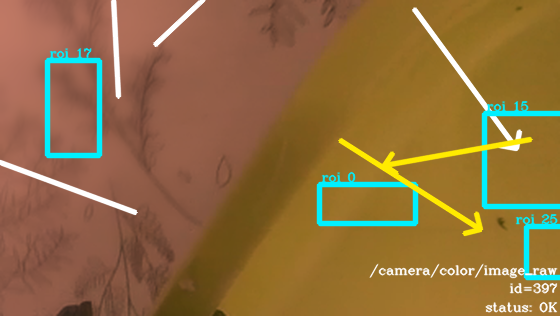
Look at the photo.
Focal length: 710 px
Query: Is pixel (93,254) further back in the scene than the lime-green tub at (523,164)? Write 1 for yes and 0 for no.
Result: 1
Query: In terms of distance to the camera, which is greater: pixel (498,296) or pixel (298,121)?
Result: pixel (498,296)
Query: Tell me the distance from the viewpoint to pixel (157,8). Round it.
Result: 18 cm
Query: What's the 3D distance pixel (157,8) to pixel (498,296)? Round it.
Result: 11 cm
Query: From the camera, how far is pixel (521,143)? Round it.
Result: 17 cm
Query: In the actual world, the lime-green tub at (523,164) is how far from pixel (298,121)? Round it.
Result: 7 cm
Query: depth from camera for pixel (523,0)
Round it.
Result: 16 cm
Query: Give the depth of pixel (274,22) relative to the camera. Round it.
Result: 18 cm
